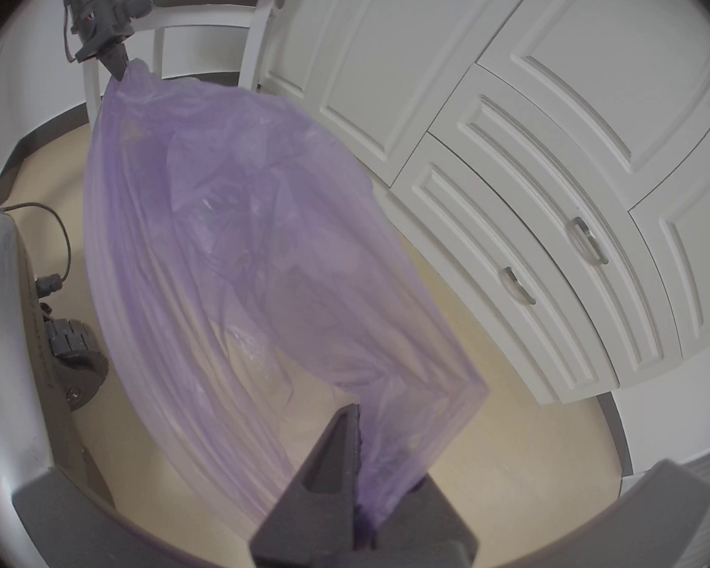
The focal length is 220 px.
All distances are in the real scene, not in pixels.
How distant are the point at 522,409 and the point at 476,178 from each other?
0.615 m

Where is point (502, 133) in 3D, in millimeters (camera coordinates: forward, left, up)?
(323, -279, 292)

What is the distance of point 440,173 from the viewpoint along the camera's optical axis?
1.491ft

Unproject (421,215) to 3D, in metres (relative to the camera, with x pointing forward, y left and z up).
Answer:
(0.535, -0.169, 0.174)

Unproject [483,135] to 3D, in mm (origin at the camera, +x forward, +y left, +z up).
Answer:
(352, -252, 298)

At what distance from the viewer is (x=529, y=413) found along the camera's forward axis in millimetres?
470

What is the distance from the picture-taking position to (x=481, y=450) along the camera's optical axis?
1.184ft

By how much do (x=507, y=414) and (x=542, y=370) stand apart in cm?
15.4

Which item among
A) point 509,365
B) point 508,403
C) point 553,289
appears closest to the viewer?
point 553,289

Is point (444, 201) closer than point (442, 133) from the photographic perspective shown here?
No

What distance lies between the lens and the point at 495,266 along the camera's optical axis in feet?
1.502

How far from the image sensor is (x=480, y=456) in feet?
1.158

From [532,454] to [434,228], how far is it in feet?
2.258

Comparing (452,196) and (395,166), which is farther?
(395,166)

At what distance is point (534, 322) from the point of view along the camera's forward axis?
43.1 cm

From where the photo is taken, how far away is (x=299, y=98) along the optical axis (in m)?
0.605

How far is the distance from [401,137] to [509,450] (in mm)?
814

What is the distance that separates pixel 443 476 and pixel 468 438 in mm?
100

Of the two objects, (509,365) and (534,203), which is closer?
(534,203)

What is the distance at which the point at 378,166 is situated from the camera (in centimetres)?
55.6

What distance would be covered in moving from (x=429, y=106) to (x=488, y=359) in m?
0.628

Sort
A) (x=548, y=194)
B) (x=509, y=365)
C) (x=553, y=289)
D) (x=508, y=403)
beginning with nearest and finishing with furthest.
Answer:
1. (x=548, y=194)
2. (x=553, y=289)
3. (x=508, y=403)
4. (x=509, y=365)

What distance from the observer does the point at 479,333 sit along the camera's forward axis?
53.8 cm
